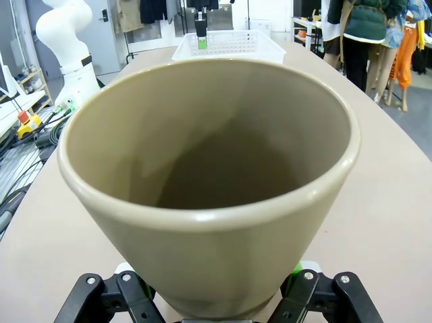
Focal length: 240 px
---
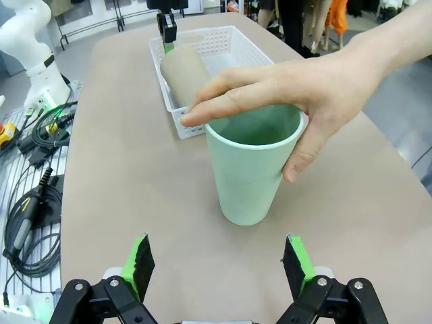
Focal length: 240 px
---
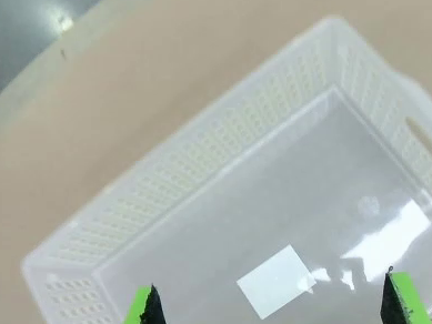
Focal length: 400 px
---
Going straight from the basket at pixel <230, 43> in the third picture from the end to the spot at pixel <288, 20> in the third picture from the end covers 3465 mm.
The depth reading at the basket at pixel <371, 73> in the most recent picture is 244 mm.
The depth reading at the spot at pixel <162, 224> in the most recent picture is 327 mm.
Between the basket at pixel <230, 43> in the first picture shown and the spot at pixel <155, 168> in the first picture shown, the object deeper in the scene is the basket at pixel <230, 43> in the first picture shown.
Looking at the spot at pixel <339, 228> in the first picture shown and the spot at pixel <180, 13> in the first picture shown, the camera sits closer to the spot at pixel <339, 228> in the first picture shown.
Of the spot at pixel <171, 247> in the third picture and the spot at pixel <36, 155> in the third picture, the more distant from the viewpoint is the spot at pixel <36, 155> in the third picture.
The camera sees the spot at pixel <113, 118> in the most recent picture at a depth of 358 mm.
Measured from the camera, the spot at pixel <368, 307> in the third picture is 267 mm away.
